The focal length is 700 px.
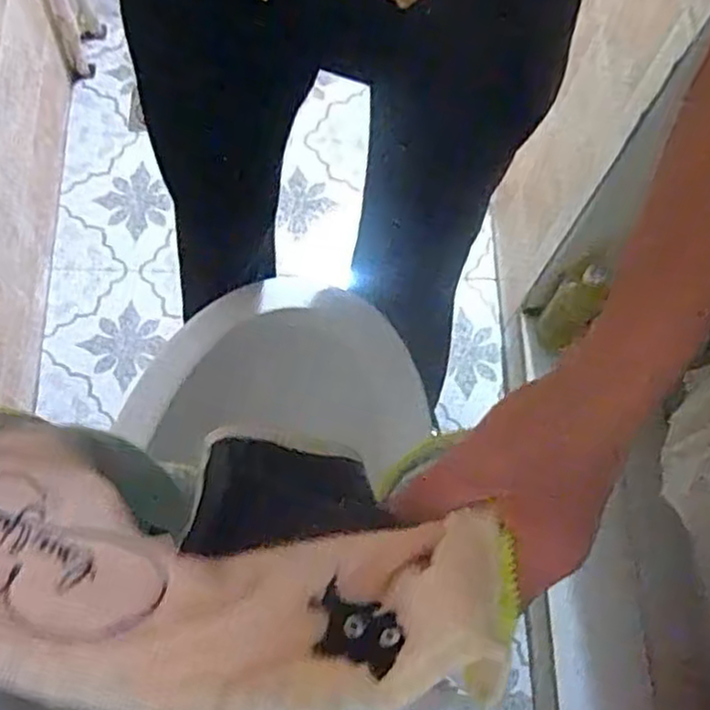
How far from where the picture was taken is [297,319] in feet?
2.52

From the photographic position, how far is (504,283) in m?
1.25

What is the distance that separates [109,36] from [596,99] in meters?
0.93

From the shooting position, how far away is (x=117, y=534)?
24.0cm

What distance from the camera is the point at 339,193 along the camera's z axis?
137.7 cm

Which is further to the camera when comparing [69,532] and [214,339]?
[214,339]

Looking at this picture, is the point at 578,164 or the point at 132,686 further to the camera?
the point at 578,164

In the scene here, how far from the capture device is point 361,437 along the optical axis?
740 mm

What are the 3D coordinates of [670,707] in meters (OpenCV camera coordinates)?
(0.416, 0.475, 0.896)

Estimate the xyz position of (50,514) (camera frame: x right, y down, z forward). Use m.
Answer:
(-0.113, 0.060, 0.241)

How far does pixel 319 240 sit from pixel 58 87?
527 mm

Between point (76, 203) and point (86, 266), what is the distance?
0.415 ft

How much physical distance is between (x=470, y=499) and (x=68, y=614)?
167 mm

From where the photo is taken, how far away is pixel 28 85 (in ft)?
3.78

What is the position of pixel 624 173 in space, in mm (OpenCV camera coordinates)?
(302, -193, 887)

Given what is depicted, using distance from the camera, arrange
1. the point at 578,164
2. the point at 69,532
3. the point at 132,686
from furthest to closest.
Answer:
the point at 578,164, the point at 69,532, the point at 132,686

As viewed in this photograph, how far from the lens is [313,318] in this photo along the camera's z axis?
768 mm

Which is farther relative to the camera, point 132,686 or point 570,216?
point 570,216

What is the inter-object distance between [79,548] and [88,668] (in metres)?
0.04

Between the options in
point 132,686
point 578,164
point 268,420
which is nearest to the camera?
point 132,686

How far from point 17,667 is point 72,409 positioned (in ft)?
3.20

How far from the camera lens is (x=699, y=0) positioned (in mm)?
761

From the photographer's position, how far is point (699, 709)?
87.7 centimetres
